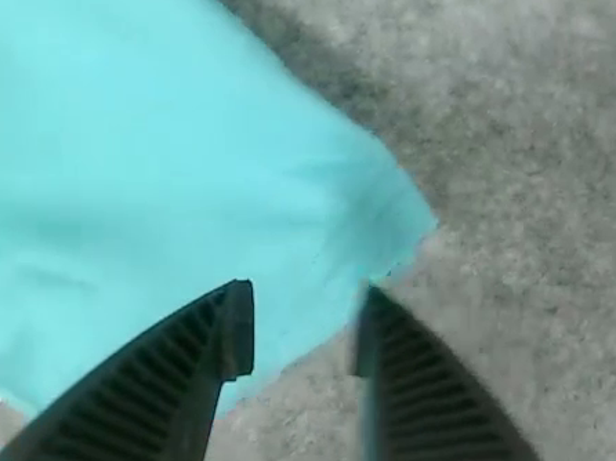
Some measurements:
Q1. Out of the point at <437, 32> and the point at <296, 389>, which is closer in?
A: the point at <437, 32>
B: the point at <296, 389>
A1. A: the point at <437, 32>

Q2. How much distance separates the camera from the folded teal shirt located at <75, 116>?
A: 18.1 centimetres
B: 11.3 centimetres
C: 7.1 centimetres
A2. A: 18.1 centimetres

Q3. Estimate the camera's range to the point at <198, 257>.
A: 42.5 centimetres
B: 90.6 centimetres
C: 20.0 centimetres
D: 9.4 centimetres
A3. C: 20.0 centimetres

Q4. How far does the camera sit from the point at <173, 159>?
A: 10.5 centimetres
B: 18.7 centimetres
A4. B: 18.7 centimetres

